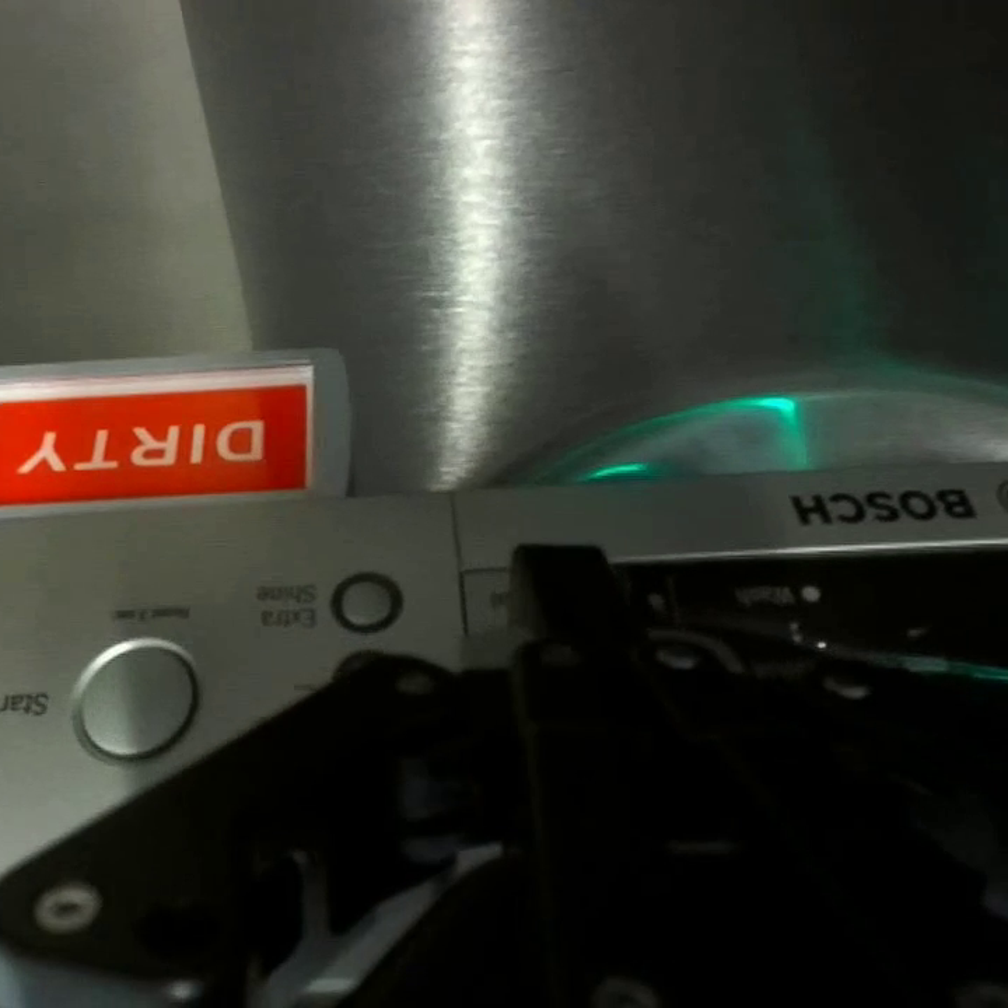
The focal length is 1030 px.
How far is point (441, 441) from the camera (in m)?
0.24
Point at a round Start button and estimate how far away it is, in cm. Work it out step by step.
Pixel: (135, 700)
Edge pixels: (72, 716), (197, 685)
Size in the image = √((197 − 72)² + (716 − 685)²) = 129 px
True size ≈ 2.2 cm
Distance = focal length × true size / size in the image = 1030 × 2.2 / 129 = 17.6 cm
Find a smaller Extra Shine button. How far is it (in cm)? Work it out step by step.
Pixel: (367, 601)
Edge pixels: (335, 618), (398, 587)
Size in the image = √((398 − 335)² + (618 − 587)²) = 70 px
True size ≈ 1.3 cm
Distance = focal length × true size / size in the image = 1030 × 1.3 / 70 = 19.1 cm
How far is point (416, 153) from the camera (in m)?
0.33
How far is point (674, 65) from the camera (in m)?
0.36
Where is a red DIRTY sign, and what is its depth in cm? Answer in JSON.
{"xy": [139, 441], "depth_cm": 23.3}
